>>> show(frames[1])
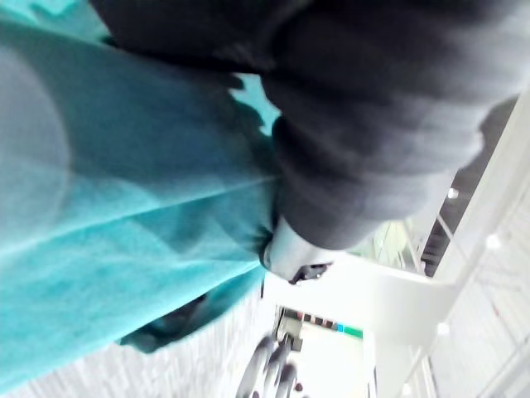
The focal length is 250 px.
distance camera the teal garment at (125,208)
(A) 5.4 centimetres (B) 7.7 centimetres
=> B
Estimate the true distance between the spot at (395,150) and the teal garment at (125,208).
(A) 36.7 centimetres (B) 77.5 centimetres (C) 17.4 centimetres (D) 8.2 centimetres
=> D
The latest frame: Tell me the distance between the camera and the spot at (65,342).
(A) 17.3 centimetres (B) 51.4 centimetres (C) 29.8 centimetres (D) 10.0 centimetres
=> D
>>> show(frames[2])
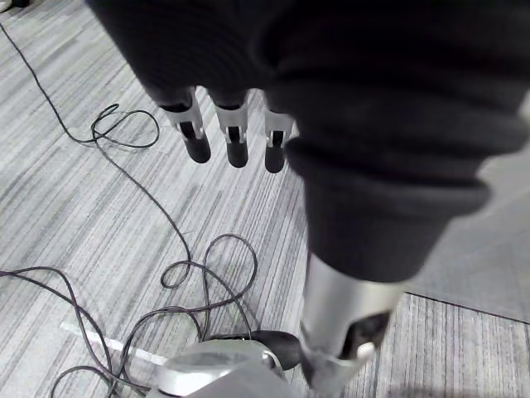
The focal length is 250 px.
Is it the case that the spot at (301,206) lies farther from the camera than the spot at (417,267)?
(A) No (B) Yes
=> B
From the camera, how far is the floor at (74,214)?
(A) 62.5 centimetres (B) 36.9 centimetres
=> A
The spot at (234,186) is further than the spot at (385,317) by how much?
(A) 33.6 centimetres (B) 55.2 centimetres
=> B
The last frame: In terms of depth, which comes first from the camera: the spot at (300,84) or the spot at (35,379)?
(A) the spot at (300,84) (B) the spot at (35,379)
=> A
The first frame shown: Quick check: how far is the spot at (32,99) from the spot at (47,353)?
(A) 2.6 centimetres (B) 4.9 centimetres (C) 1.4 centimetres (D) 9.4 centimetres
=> D
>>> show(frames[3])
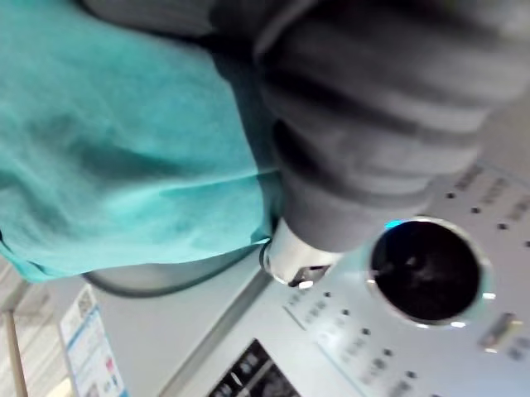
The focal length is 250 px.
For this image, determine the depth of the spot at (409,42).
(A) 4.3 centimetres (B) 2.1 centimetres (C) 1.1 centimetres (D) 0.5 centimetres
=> A
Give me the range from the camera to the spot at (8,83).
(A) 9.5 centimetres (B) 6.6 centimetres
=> B
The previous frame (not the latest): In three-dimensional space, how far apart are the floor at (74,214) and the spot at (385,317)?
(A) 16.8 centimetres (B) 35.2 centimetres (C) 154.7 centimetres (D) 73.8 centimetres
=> D
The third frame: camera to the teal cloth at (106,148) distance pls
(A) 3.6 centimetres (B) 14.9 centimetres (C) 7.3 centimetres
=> C
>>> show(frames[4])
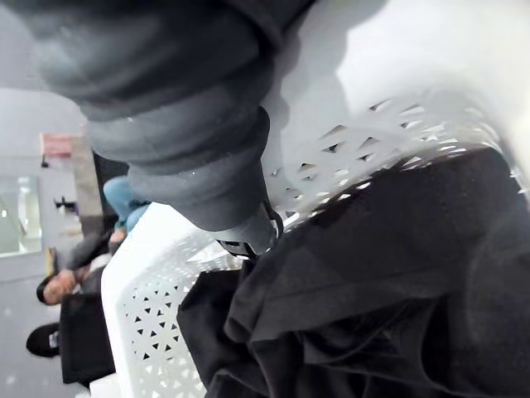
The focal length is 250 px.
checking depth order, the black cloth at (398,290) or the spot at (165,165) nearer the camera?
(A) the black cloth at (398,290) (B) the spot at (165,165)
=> B
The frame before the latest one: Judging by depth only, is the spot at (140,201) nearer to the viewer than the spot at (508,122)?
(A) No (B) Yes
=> B
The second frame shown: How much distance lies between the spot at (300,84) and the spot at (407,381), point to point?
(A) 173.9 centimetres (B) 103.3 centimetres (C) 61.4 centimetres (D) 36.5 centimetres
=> C
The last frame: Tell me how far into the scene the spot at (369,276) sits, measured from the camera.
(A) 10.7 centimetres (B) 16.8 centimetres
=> A
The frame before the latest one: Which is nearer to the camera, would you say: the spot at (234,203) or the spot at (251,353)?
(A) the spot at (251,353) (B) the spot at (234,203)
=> B
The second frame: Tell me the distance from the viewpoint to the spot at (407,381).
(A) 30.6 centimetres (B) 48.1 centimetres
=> B
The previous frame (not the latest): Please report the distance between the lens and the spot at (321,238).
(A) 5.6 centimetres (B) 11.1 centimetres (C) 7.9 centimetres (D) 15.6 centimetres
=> C
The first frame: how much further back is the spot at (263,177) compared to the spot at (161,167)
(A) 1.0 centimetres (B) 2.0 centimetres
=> B
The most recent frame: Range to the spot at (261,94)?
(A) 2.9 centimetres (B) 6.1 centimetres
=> B
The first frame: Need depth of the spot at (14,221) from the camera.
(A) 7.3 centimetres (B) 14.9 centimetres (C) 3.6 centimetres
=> A
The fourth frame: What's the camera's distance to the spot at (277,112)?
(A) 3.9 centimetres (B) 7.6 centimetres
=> B
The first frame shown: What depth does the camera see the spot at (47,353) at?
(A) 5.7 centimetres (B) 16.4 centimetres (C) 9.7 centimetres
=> C
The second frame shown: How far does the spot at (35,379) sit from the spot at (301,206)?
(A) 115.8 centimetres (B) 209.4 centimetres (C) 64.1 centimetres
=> C
